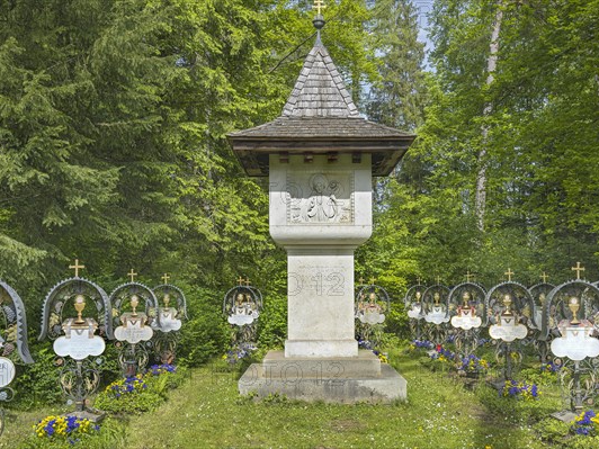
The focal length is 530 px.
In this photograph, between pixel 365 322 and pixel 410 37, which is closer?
pixel 365 322

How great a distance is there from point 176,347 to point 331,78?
7.02m

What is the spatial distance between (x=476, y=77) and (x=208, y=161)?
42.0 feet

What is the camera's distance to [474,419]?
842 cm

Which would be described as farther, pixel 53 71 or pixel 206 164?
pixel 206 164

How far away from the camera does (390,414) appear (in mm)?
8520

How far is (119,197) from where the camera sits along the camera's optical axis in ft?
42.2

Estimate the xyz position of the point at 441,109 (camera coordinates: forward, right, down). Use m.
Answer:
(21.85, 5.87, -4.73)

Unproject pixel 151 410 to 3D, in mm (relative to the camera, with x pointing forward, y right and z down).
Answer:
(8943, -2494, 3129)

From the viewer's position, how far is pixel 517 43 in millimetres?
20560

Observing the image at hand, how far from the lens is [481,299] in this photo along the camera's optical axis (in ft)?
44.0

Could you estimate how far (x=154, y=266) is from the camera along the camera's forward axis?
15.3m

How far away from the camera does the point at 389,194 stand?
29208 mm

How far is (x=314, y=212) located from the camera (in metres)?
10.1

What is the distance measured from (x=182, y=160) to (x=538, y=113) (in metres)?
14.1

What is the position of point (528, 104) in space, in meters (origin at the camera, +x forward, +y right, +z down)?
(21.57, 9.32, -4.90)

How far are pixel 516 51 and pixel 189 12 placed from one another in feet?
34.0

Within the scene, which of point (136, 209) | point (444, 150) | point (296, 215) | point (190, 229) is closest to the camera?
point (296, 215)

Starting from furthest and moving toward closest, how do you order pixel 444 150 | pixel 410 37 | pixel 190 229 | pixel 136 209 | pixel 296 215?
pixel 410 37, pixel 444 150, pixel 190 229, pixel 136 209, pixel 296 215

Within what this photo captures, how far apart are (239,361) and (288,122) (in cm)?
644

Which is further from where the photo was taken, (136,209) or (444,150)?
(444,150)

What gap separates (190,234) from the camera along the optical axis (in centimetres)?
1741

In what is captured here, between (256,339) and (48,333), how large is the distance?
816cm
